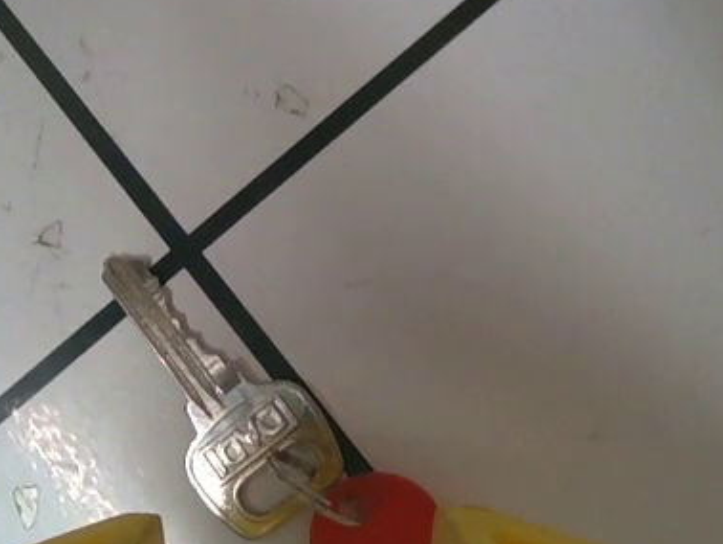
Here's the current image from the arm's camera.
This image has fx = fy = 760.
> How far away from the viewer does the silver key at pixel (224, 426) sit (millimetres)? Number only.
125
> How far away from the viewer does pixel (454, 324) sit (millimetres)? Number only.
123
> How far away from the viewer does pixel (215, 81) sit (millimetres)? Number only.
129
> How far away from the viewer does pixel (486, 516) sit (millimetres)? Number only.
87
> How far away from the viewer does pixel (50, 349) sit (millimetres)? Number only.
128
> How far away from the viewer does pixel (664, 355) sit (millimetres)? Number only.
121
